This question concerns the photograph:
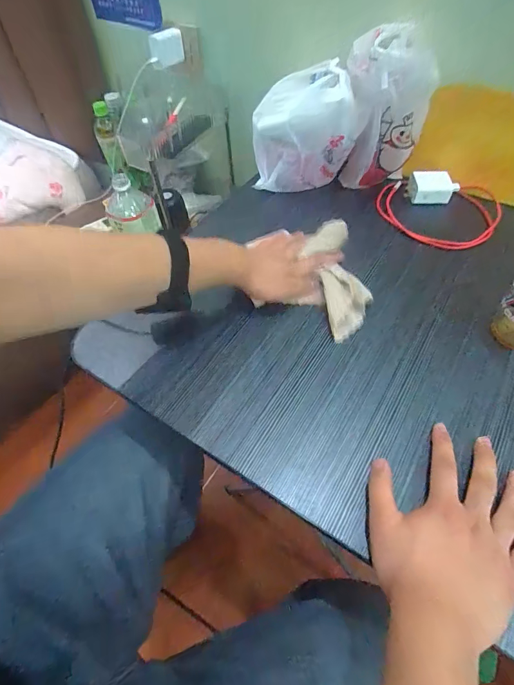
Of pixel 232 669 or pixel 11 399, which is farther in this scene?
pixel 11 399

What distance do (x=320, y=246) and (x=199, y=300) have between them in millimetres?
185

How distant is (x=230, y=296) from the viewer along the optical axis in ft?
1.615

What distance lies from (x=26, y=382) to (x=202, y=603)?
2.278 ft

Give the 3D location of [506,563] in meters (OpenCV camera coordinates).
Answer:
(0.205, 0.181, 0.299)

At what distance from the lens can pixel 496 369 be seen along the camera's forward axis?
1.385 feet

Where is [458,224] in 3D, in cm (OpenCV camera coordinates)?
(34.5, -20.2, 62.2)

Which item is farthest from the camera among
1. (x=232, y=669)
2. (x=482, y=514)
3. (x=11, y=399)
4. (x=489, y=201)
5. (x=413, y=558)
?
(x=11, y=399)

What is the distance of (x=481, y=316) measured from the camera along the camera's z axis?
45.5 cm

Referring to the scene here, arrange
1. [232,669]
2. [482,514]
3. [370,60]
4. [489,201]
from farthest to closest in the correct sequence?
[489,201] > [370,60] > [232,669] > [482,514]

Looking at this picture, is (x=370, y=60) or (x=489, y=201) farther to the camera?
(x=489, y=201)

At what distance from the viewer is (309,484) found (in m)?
0.363

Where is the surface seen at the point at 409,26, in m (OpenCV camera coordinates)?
(0.199, -0.414, 0.476)

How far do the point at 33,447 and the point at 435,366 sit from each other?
97.8cm

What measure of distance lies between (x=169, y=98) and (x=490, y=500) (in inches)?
35.37

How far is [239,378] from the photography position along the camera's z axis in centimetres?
43.2

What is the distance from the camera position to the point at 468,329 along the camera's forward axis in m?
0.449

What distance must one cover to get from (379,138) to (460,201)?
0.181m

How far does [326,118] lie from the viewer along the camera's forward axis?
0.530 metres

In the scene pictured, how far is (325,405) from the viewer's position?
1.350 ft

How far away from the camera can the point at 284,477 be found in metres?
0.368

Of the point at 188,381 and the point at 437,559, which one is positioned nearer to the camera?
the point at 437,559

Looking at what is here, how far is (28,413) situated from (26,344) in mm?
186
